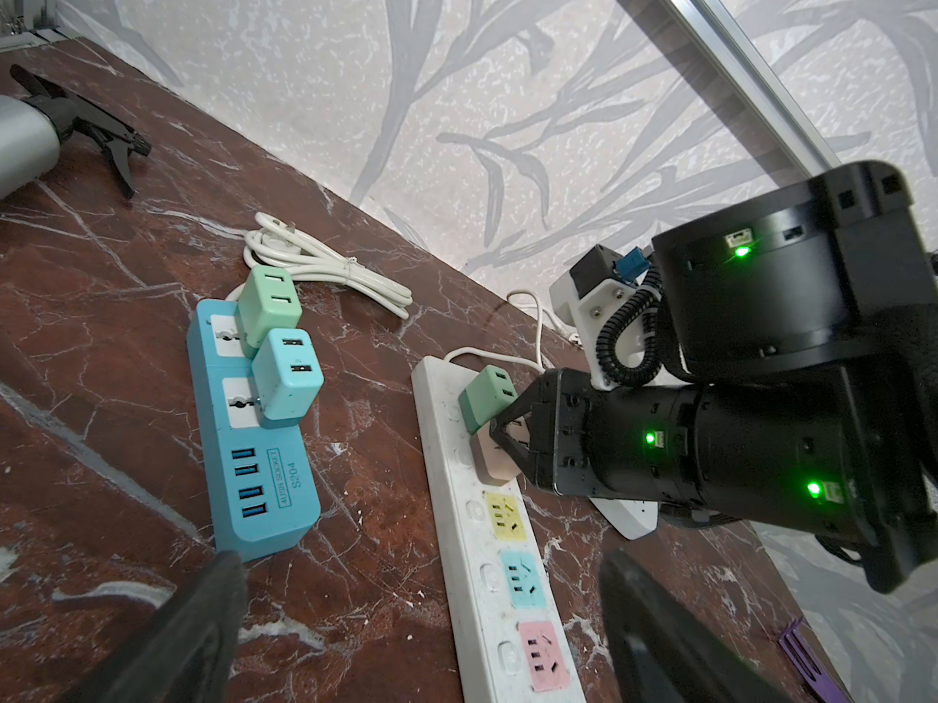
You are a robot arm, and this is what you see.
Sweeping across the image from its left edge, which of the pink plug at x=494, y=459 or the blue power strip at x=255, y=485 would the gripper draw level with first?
the blue power strip
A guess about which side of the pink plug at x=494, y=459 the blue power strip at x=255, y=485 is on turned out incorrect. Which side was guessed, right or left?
right
